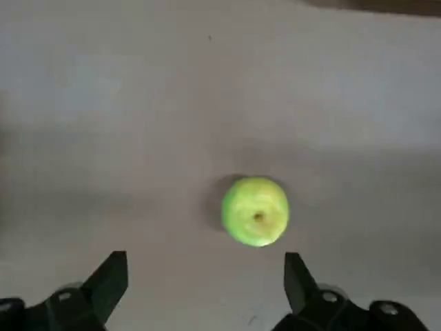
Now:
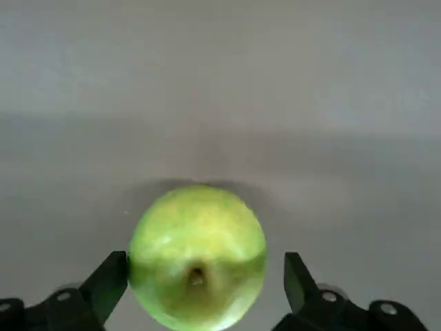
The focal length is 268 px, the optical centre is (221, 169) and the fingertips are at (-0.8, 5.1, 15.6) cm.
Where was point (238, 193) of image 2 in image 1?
[274, 181]
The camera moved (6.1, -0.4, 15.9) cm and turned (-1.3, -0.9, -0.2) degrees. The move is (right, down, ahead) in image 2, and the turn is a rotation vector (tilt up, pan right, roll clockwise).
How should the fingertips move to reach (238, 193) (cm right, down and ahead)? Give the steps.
In image 1: (274, 181)
Lens distortion: small
With the camera's turn undone = (274, 181) rotated by (1.3, 0.9, 0.2) degrees = (278, 175)
Parallax in x = 278 - 238 = 40 px
Pixels from centre = 278 - 221 = 57 px
Depth = (focal length * move right - pixels from centre * move ahead) / parallax = (268 * 6.1 - 57 * 15.9) / 40 = (1634.8 - 906.3) / 40 = 728.5 / 40 = 18.2 cm
Right of the camera = (x - centre x) * depth / focal length = (238 - 221) * 18.2 / 268 = 1.2 cm
Down from the camera = (y - centre y) * depth / focal length = (193 - 169) * 18.2 / 268 = 1.6 cm
From the fingertips = (right, down, depth) - fingertips = (1.2, 1.6, 18.2) - (-0.8, 5.1, 15.6) = (2.0, -3.5, 2.6) cm
Would closing now pinch that exact spot? no
